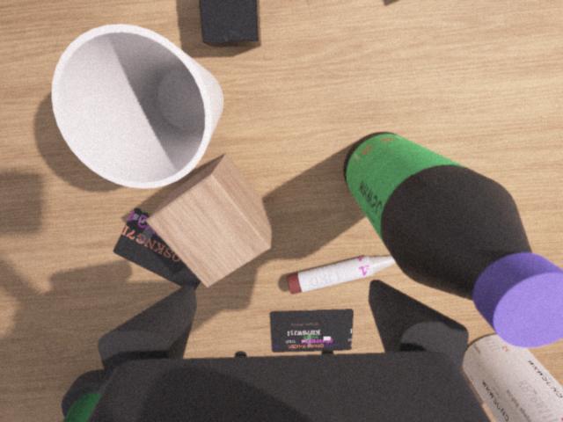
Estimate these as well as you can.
1. Measured from the camera, is the cup at x=135, y=105 farther than the card at x=152, y=251?
No
2. Checking: how far is the marker at x=337, y=272 from my camera right now in cm? Number only.
30.8
3. Measure how far the marker at x=337, y=272 and the can at x=513, y=382 are from each other. Measure in cm. Number only.
18.6
